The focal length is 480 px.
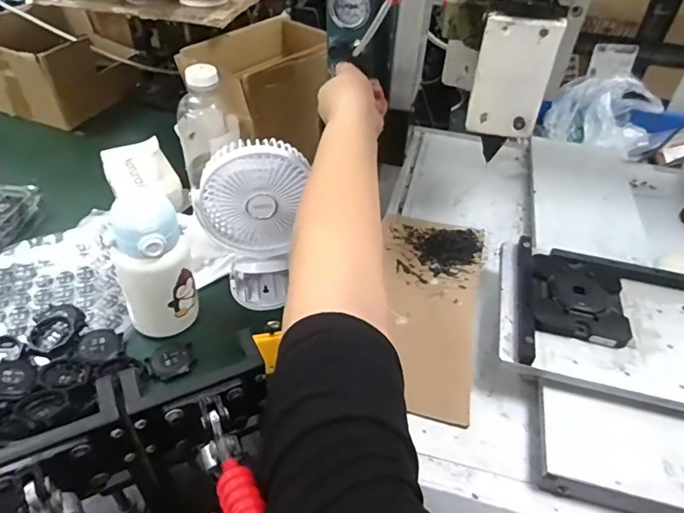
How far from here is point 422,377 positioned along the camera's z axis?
0.415 m

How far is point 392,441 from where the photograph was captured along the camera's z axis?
24.9 cm

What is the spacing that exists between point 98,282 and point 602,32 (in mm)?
969

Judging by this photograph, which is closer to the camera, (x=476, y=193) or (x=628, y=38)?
(x=476, y=193)

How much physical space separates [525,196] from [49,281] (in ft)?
2.107

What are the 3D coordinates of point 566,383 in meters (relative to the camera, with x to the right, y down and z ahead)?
(0.179, 0.101, 0.384)

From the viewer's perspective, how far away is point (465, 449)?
374mm

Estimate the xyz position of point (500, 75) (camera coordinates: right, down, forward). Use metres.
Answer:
(0.126, -0.143, 0.381)

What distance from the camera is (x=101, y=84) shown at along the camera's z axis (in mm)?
972

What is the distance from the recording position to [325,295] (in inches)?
12.43

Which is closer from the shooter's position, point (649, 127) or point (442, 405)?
point (442, 405)

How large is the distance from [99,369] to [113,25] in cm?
86.6

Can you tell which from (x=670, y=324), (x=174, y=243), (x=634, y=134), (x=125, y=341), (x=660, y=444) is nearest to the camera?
(x=660, y=444)

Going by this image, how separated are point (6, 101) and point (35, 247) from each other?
0.446m

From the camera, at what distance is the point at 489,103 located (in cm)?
39.8

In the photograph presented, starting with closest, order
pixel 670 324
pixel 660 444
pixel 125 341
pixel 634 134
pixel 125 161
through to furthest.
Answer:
pixel 660 444 < pixel 670 324 < pixel 125 341 < pixel 125 161 < pixel 634 134

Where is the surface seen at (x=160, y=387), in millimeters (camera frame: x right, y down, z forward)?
(-210, 152, 563)

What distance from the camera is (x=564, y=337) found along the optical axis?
1.325 feet

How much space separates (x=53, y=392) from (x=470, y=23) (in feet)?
1.793

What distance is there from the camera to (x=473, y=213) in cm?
58.3

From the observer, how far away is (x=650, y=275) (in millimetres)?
458

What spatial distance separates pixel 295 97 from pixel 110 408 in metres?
0.603

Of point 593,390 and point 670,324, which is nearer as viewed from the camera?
point 593,390
